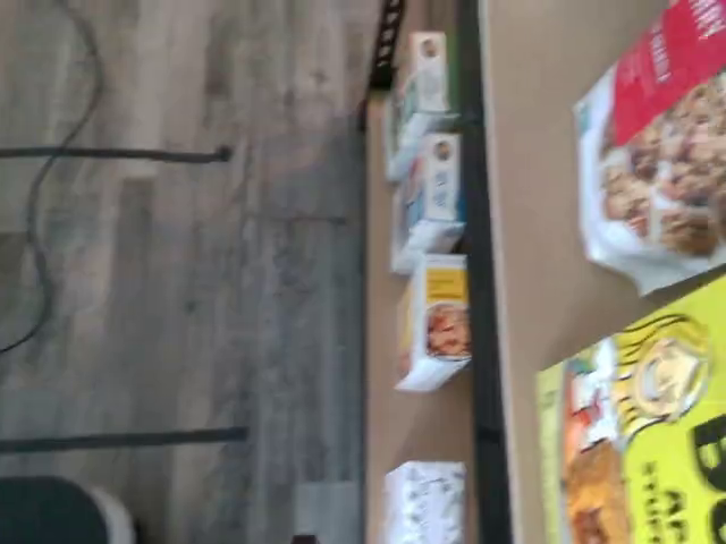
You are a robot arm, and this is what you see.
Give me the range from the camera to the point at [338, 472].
Roughly 1004 mm
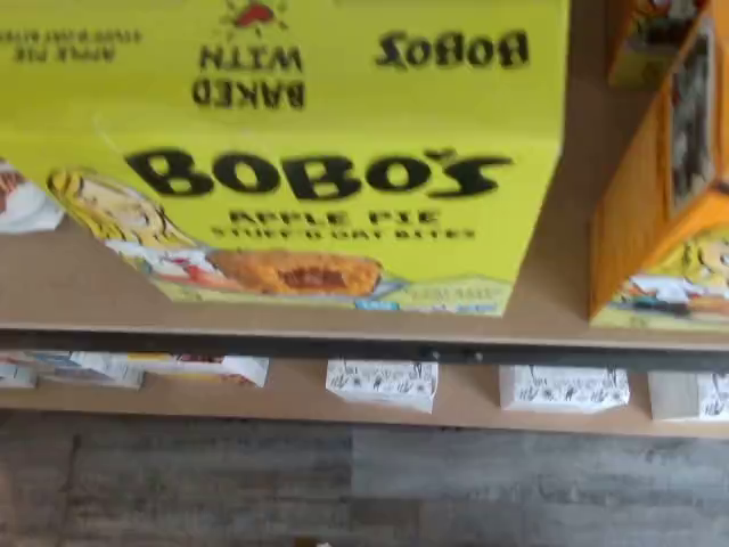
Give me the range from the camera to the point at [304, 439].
Roughly 1009 mm
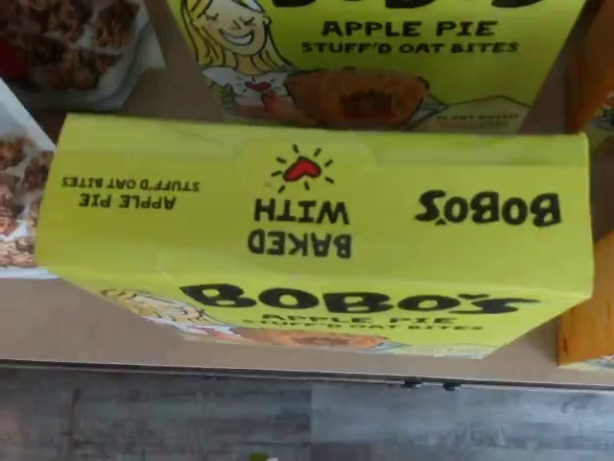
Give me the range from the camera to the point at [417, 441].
Roughly 956 mm
